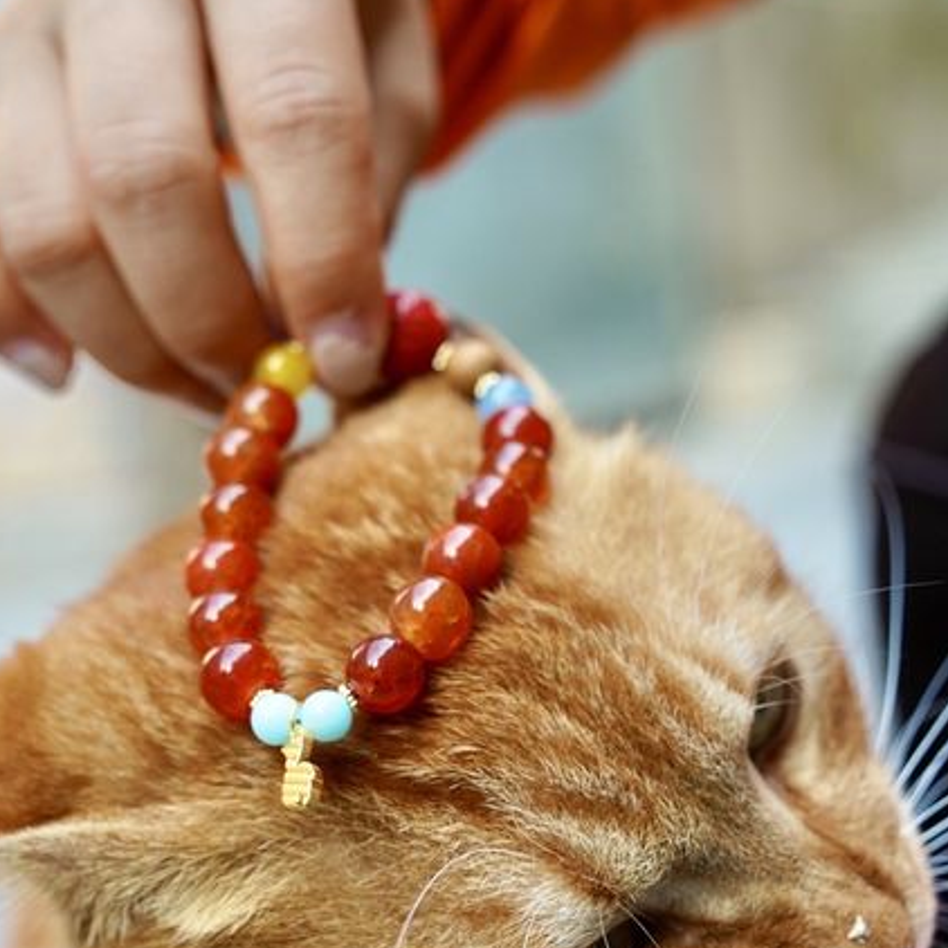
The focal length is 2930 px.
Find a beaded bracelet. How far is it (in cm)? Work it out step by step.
Location: (416, 605)
Edge pixels: (250, 726), (479, 340)
Span in the image = √((479 − 250)² + (726 − 340)²) = 449 px
Real span ≈ 6.4 cm
Distance = focal length × real span / span in the image = 2930 × 6.4 / 449 = 41.8 cm
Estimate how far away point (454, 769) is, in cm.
40.8
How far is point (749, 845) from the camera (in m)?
0.41
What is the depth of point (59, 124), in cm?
43.5
